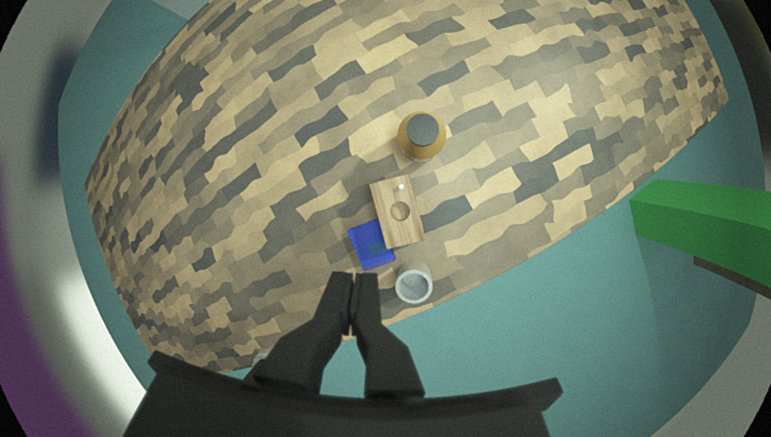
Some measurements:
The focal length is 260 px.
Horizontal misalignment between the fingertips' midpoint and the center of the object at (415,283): 0.095 metres
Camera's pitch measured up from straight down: 11 deg
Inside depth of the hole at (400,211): 0.012 metres
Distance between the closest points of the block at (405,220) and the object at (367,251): 0.005 metres
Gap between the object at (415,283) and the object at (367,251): 0.013 metres
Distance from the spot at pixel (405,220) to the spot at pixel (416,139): 0.093 metres
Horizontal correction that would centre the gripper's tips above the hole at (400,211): 0.007 metres
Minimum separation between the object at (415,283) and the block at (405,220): 0.036 metres
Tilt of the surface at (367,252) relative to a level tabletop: 0 deg
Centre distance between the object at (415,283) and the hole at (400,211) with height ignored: 0.097 metres
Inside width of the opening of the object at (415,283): 0.037 metres
